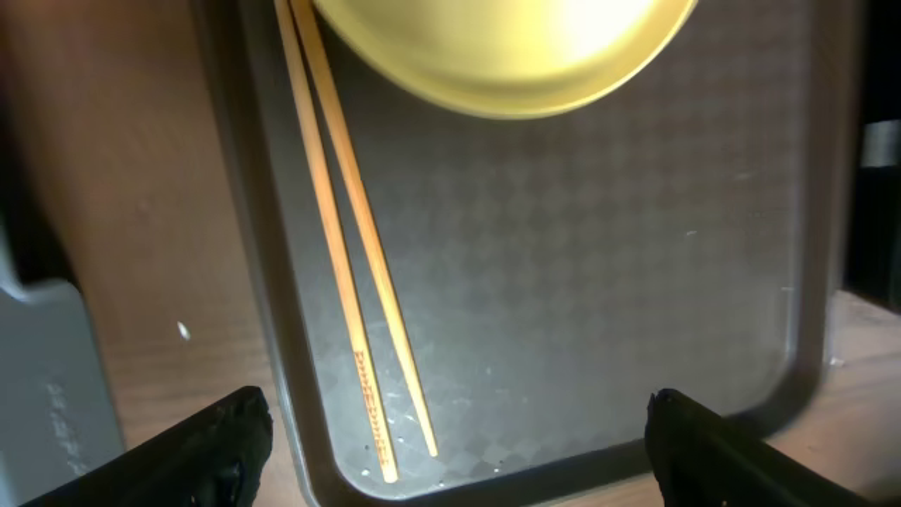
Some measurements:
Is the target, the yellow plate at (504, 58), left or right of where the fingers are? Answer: right
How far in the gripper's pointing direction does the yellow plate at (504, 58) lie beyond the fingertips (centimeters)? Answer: 15.4
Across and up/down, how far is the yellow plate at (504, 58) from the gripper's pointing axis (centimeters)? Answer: 2.3 to the right, 6.1 up
